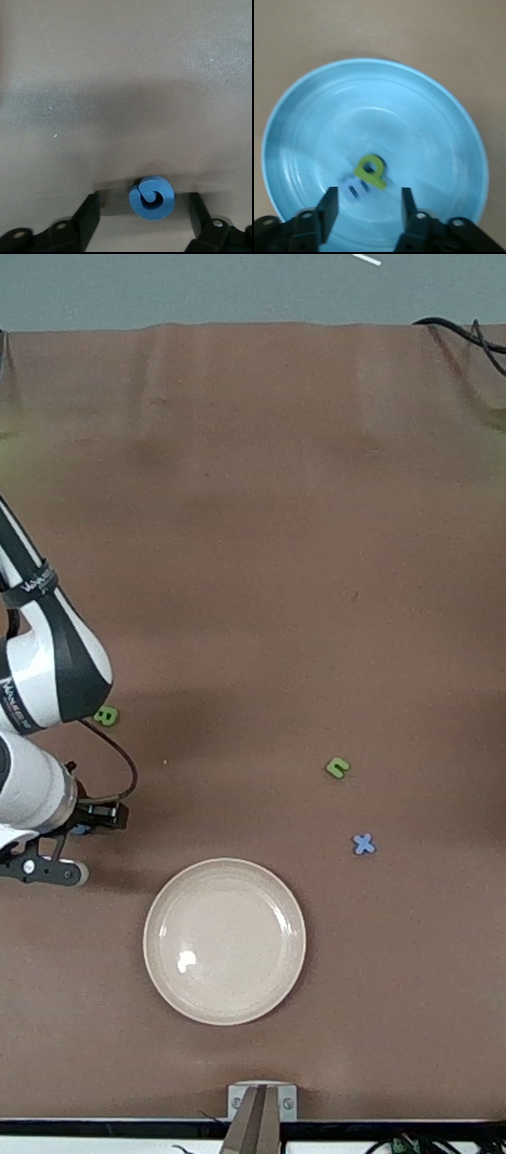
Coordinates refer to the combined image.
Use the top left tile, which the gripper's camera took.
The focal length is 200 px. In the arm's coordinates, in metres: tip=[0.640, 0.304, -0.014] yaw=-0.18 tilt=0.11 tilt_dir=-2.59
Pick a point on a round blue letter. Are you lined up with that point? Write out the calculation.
Round blue letter: at (151, 197)
Where the gripper would land: (143, 200)
Gap right in the picture ≈ 0.009 m
Gap up in the picture ≈ 0.014 m
Picture right, in the arm's axes = (cos(yaw), sin(yaw)) = (cos(-0.18), sin(-0.18)) = (0.984, -0.179)
Picture up, in the arm's axes = (-sin(yaw), cos(yaw)) = (0.179, 0.984)
Move = gap right × picture right + gap up × picture up = 0.009 × (0.984, -0.179) + 0.014 × (0.179, 0.984) = (0.011, 0.012) m
New position = tip + move = (0.640, 0.304) + (0.011, 0.012) = (0.651, 0.316) m
Distance to move = √(0.011² + 0.012²) = 0.016 m
Lined up (within 0.02 m)? 0.016 < 0.02, so yes
